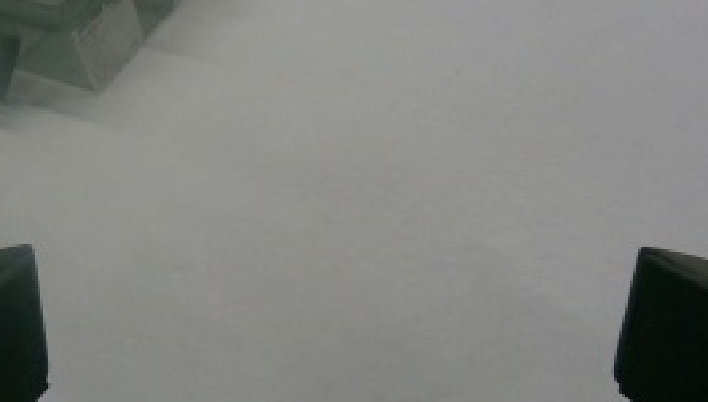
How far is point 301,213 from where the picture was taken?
0.642ft

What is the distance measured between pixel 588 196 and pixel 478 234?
4.0 centimetres

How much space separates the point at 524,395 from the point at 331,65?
5.63 inches

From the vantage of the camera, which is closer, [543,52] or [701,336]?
[701,336]

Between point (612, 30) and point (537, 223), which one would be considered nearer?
point (537, 223)

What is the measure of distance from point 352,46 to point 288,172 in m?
0.070

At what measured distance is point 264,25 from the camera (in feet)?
0.834

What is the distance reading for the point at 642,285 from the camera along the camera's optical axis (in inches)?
3.64

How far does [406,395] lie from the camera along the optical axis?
0.524 feet

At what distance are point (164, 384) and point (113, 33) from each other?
0.141 meters

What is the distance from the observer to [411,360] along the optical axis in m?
0.166

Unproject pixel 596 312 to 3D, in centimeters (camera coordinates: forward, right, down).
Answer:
(17.7, 6.9, 3.2)

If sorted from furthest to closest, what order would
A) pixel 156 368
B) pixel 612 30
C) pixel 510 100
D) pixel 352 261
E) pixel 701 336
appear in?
pixel 612 30, pixel 510 100, pixel 352 261, pixel 156 368, pixel 701 336

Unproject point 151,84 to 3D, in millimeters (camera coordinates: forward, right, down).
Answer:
(232, -82, -48)

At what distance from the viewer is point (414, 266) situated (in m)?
0.184

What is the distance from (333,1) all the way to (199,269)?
0.143 metres

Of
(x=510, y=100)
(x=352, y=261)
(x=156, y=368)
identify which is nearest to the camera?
(x=156, y=368)

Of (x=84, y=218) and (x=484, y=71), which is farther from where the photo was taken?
(x=484, y=71)

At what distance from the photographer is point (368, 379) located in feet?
0.531

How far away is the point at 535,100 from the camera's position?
0.749ft

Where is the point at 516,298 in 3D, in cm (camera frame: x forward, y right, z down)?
(17.9, 4.7, 2.9)

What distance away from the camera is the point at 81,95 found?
0.747ft

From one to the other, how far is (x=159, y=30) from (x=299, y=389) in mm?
172
